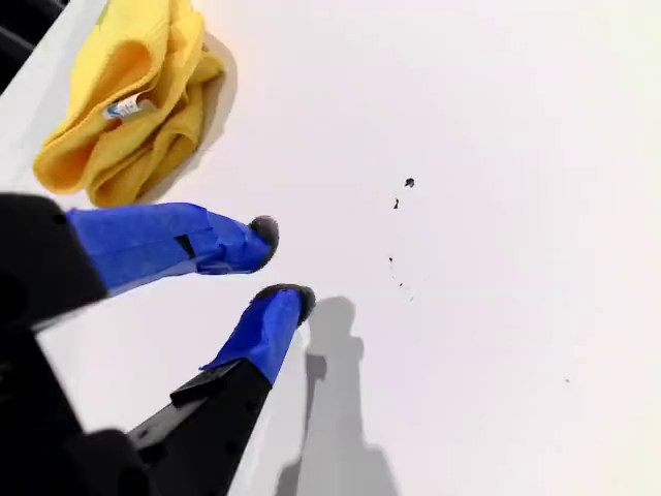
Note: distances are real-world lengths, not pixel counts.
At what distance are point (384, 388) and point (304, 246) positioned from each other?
0.211ft

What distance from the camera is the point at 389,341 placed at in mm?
144

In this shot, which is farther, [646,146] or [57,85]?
[57,85]

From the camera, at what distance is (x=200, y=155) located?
0.826 feet

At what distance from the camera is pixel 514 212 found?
5.26 inches

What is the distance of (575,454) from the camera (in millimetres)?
107

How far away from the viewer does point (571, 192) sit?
0.126 m

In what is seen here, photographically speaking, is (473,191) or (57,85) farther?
(57,85)

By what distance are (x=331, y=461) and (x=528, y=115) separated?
0.121 metres

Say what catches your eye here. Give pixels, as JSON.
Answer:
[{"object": "small white label", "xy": [129, 104]}]

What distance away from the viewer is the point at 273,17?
0.836 ft

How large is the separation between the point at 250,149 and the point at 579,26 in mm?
143

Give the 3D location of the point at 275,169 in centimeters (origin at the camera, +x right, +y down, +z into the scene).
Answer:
(-2.6, -3.4, 20.7)

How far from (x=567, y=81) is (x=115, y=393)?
0.224 m

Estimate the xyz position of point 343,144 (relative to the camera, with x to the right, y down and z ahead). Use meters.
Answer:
(0.004, -0.041, 0.186)

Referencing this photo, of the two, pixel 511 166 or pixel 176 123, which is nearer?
pixel 511 166

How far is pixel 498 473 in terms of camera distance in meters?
0.115

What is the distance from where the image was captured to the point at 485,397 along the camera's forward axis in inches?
4.81
